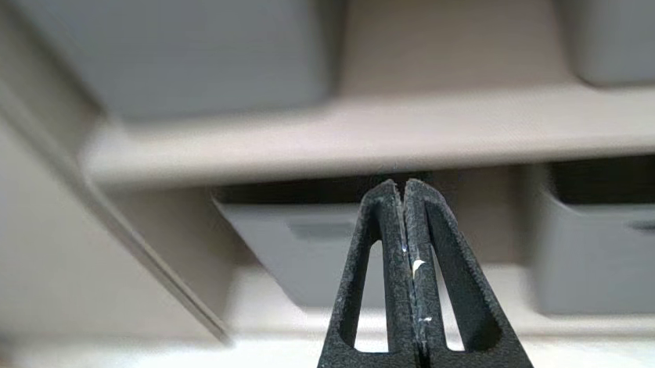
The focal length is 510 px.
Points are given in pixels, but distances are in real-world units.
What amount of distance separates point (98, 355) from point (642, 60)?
3.024 ft

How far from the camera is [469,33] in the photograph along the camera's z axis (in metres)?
0.52

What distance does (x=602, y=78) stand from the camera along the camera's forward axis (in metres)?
0.42

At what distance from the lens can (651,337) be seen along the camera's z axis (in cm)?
70.5

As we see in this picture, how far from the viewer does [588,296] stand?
64.6cm

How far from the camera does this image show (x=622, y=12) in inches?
14.34

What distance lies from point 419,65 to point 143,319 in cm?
55.7

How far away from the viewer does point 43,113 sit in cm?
47.6

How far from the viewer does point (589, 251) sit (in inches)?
21.55

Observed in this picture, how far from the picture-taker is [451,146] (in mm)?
437

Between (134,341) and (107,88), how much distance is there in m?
0.54

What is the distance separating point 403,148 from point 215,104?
0.18 metres

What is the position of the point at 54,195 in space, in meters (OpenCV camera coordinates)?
(-0.270, 0.012, 0.517)

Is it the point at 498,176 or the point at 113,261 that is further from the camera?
the point at 498,176

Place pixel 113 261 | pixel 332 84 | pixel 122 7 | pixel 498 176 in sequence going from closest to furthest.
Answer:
pixel 122 7 < pixel 332 84 < pixel 113 261 < pixel 498 176

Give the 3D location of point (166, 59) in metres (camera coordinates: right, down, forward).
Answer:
(-0.134, -0.104, 0.440)

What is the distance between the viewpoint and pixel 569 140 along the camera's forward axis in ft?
1.35

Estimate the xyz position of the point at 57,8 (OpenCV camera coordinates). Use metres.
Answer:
(-0.206, -0.133, 0.406)

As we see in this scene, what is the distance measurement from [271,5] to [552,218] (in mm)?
355

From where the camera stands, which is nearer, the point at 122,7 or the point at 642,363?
the point at 122,7

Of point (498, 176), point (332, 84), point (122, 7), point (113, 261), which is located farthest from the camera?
point (498, 176)

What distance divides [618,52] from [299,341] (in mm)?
638

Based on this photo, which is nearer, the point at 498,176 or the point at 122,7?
the point at 122,7
